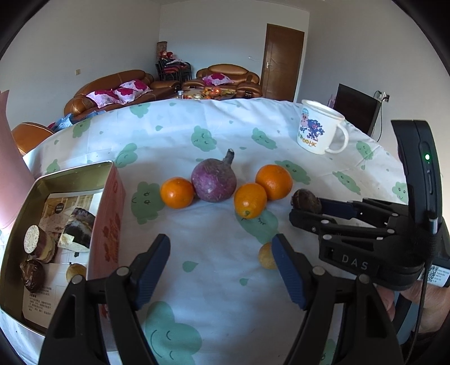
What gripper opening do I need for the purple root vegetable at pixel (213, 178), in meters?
0.045 m
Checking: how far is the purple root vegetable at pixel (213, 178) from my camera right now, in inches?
6.8 in
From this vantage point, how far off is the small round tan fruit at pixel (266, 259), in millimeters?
134 mm
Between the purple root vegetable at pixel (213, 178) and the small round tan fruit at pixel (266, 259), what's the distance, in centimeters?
9.3 cm
